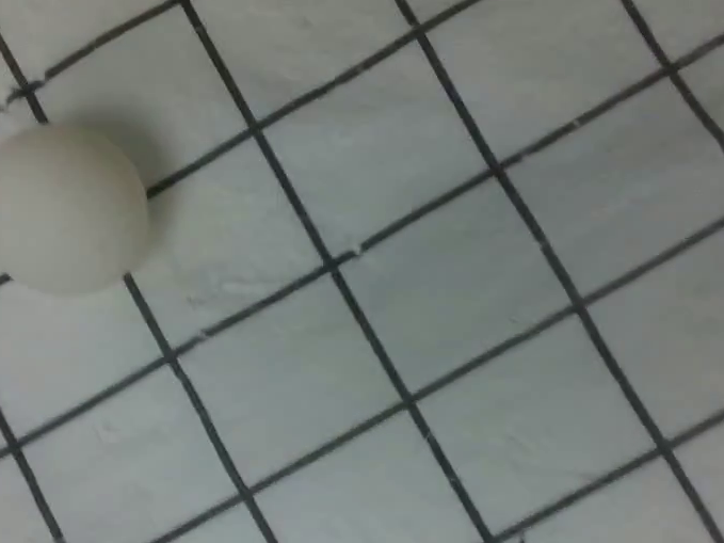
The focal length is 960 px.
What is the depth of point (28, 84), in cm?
25.0
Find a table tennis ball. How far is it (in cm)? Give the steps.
Pixel: (61, 188)
Opposite edges: (53, 125), (70, 294)
Span in the image = √((70 - 53)² + (294 - 125)²) = 170 px
Actual span ≈ 4.1 cm
Distance = focal length · actual span / span in the image = 960 · 4.1 / 170 = 23.2 cm
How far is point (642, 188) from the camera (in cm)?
23.1
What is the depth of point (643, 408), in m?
0.230
